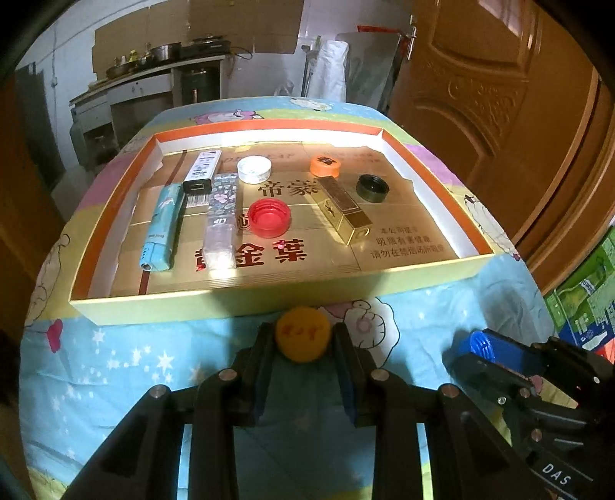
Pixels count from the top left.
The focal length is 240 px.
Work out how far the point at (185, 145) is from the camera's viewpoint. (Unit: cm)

23.1

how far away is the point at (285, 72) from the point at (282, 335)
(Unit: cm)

206.4

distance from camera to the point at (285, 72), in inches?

55.2

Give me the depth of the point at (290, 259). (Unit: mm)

156

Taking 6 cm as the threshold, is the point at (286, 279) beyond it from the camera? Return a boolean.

True

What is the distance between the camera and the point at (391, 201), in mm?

210

